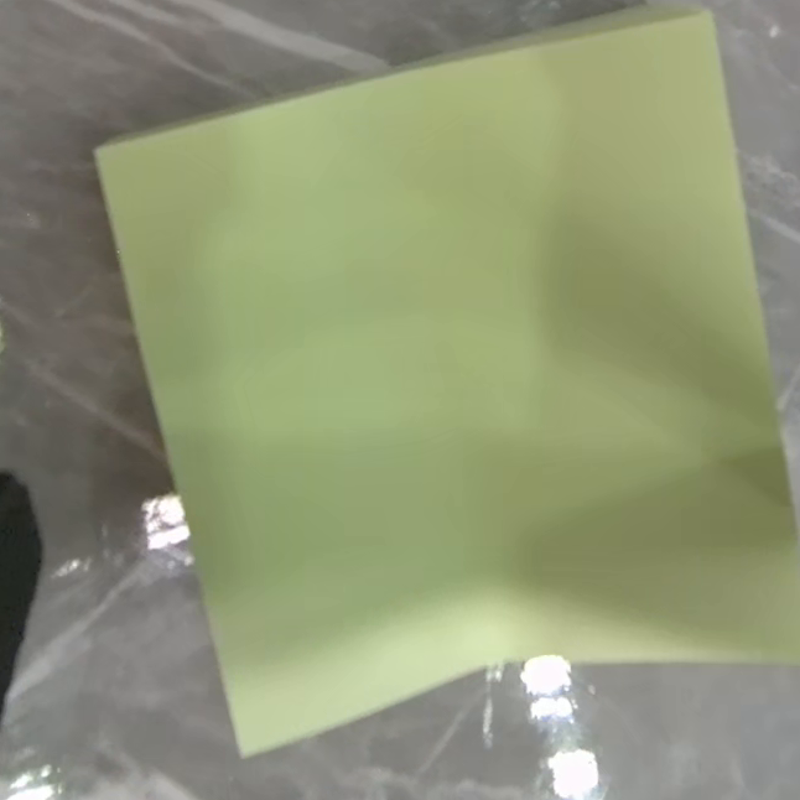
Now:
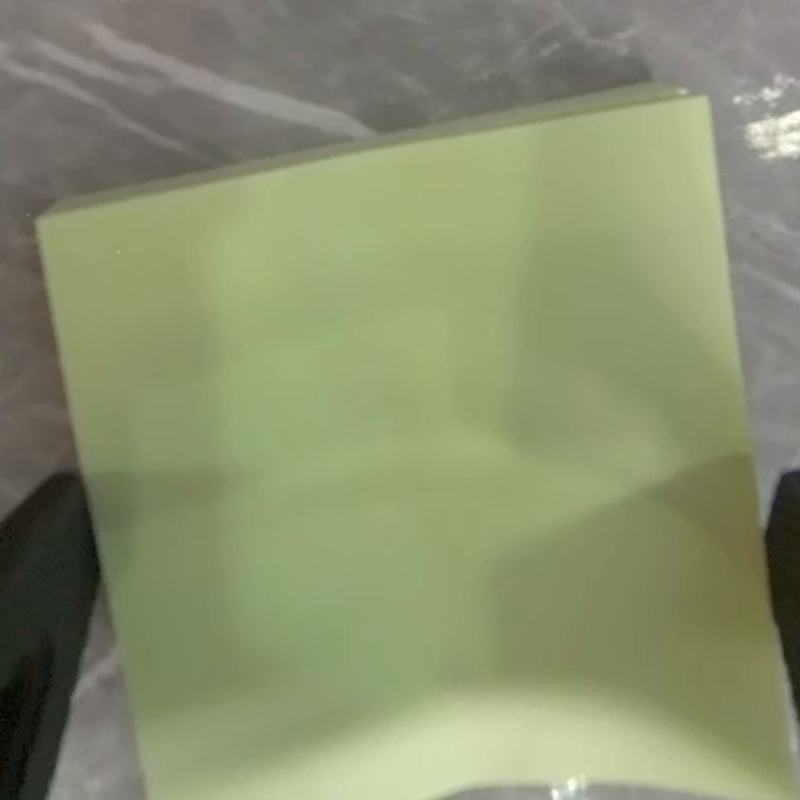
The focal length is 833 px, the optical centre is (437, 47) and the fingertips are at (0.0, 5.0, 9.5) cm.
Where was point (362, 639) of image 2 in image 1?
[401, 535]
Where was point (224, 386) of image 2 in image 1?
[271, 296]
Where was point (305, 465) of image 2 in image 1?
[342, 372]
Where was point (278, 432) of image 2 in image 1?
[321, 341]
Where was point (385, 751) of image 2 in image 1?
[427, 634]
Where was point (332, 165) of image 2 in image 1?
[364, 87]
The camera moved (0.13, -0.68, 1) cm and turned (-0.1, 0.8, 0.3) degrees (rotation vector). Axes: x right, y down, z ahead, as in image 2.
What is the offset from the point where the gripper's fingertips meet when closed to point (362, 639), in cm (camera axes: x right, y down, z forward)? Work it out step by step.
Match in image 1: (401, 535)
Lens distortion: small
Without the rotation = (401, 535) rotated by (0.1, -0.8, -0.3) degrees = (392, 534)
Disparity in y = 534 - 639 = -105 px
Pixels from centre = 534 - 47 = 487 px
Depth = (focal length * move down - pixels from centre * move ahead) / disparity = (833 * (-0.68) - 487 * 1) / (-105) = (-566.44 - 487) / (-105) = -1053.44 / (-105) = 10.0 cm
Right of the camera ~ -0.9 cm
Down from the camera ~ 6.7 cm
Offset = (right, down, depth) - fingertips = (-0.9, 6.7, 10.0) - (0.0, 5.0, 9.5) = (-0.9, 1.7, 0.5) cm
Is that point where the fingertips would close? maybe
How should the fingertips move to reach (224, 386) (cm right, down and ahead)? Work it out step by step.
Match in image 1: (271, 296)
Lens distortion: small
Without the rotation = (271, 296) rotated by (0.1, -0.8, -0.3) degrees = (260, 296)
Disparity in y = 296 - 386 = -90 px
Pixels from centre = 296 - 47 = 249 px
Depth = (focal length * move down - pixels from centre * move ahead) / disparity = (833 * (-0.68) - 249 * 1) / (-90) = (-566.44 - 249) / (-90) = -815.44 / (-90) = 9.1 cm
Right of the camera ~ -2.3 cm
Down from the camera ~ 3.5 cm
Offset = (right, down, depth) - fingertips = (-2.3, 3.5, 9.1) - (0.0, 5.0, 9.5) = (-2.3, -1.5, -0.4) cm
Is that point where the fingertips would close? maybe
